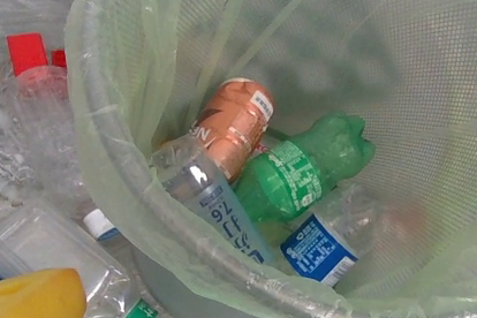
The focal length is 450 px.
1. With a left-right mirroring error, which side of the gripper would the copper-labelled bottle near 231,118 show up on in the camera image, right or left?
right
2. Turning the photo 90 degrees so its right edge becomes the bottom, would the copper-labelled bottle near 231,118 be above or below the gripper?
above
